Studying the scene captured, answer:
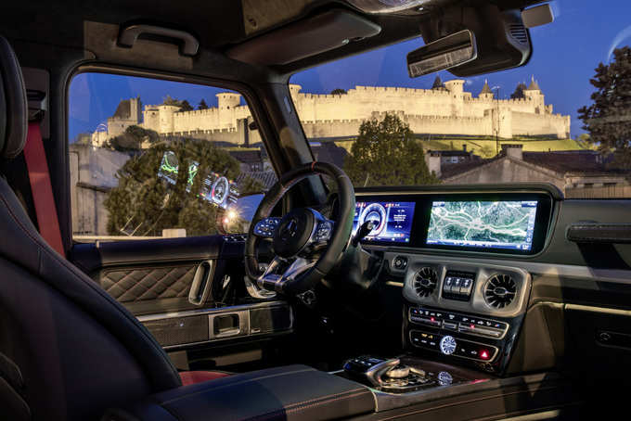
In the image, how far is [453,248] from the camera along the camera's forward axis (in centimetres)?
232

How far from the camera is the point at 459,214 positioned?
7.66ft

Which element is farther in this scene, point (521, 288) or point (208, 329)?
point (208, 329)

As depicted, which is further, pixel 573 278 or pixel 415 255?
pixel 415 255

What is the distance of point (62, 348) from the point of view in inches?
39.6

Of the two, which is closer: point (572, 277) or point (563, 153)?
point (572, 277)

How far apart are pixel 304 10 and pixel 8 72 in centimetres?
159

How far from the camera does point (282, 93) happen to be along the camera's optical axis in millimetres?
3123

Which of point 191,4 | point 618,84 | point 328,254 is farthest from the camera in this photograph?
point 618,84

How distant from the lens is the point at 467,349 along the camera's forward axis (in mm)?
2055

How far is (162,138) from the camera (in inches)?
162

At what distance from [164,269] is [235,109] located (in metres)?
1.03

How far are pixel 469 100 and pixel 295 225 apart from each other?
157 feet

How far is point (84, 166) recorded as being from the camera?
3.08m

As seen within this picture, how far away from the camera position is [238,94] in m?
3.14

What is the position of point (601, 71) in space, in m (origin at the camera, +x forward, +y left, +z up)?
(13.41, -6.98, 3.38)

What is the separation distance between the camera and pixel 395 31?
2670 millimetres

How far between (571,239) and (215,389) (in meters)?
1.37

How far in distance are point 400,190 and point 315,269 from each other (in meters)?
1.02

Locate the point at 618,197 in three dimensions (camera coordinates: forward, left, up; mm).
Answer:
(1943, -1071, 44)

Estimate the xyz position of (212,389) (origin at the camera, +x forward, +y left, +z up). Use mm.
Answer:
(1150, 215, -376)

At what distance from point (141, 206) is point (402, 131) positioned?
94.3 feet

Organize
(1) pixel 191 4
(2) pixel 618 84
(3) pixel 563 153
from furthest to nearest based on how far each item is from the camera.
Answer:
(2) pixel 618 84
(3) pixel 563 153
(1) pixel 191 4
